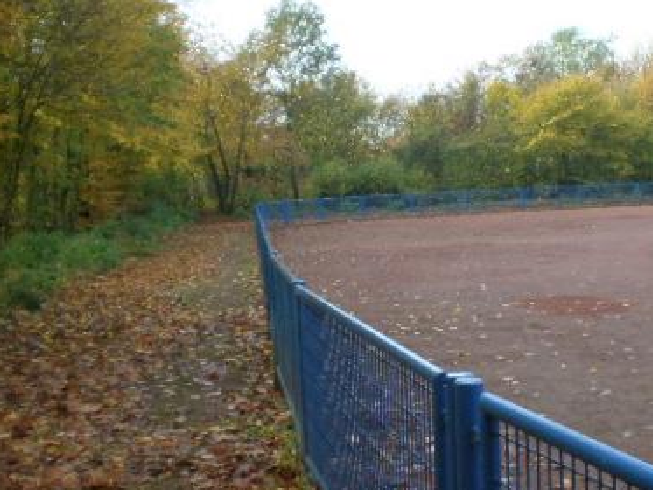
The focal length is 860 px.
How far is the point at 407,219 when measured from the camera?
148 feet

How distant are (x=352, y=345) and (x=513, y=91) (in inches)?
2294

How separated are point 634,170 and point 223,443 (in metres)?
53.8

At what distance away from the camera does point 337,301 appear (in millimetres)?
15466

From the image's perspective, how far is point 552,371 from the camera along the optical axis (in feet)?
30.4

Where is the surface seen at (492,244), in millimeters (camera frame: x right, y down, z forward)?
(5349, -29, 27526)

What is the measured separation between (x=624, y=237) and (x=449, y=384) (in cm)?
2686

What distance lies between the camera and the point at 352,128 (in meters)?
63.3

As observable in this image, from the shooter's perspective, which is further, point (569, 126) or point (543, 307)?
point (569, 126)

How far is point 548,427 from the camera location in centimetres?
236

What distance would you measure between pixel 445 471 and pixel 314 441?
2.99 meters

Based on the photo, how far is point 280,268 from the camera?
8.03 metres

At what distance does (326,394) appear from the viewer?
5391mm

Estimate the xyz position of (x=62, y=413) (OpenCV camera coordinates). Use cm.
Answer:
(-259, 166, 859)

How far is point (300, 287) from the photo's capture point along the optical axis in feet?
20.5

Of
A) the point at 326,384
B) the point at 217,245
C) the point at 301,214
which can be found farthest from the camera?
the point at 301,214

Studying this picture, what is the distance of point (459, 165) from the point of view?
188 feet

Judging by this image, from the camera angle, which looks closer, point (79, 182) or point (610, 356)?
point (610, 356)

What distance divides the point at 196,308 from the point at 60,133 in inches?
671

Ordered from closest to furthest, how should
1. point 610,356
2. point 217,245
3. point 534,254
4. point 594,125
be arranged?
point 610,356 → point 534,254 → point 217,245 → point 594,125

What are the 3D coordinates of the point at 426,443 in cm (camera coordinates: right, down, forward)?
(41, 81, 346)

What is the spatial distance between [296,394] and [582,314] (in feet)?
24.6
